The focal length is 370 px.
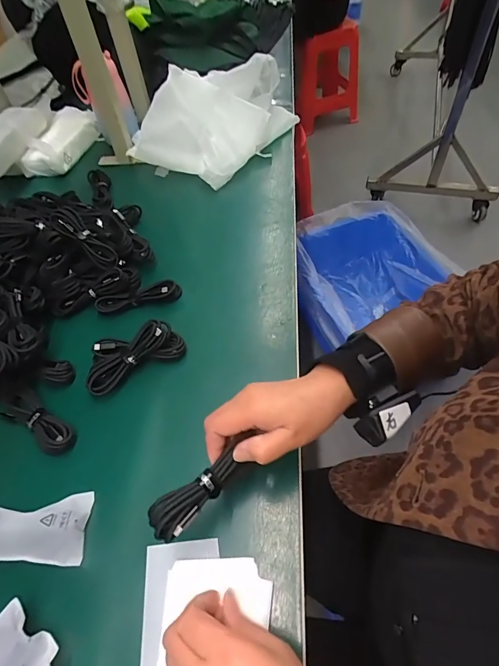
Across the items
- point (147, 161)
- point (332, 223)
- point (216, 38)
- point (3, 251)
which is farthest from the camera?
point (332, 223)

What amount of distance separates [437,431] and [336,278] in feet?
4.21

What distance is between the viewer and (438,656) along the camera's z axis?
6.98 inches

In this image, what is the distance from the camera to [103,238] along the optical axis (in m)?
0.54

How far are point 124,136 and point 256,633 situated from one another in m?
0.76

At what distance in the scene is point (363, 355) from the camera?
336mm

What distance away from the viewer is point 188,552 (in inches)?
13.09

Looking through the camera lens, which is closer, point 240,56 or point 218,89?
point 218,89

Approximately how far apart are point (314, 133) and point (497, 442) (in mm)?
2651

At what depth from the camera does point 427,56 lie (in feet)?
6.60

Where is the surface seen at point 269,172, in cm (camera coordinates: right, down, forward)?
(3.6, -28.9, 66.0)

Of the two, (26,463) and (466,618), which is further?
(26,463)

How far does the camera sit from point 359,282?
1451mm

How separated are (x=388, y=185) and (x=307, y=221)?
0.56 metres

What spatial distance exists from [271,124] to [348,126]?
75.55 inches

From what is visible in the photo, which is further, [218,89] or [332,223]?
[332,223]

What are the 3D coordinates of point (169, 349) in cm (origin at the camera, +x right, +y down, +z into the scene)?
(-9.7, 2.0, 44.9)

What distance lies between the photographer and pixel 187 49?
83.1 centimetres

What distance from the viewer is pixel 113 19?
65.7 cm

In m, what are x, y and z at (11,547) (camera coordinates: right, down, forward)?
(-0.212, 0.192, 0.328)

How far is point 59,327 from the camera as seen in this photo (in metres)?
0.50

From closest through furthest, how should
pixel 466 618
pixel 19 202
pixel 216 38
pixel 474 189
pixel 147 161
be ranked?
pixel 466 618 → pixel 19 202 → pixel 147 161 → pixel 216 38 → pixel 474 189

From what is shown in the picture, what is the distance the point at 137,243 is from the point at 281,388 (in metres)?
0.35
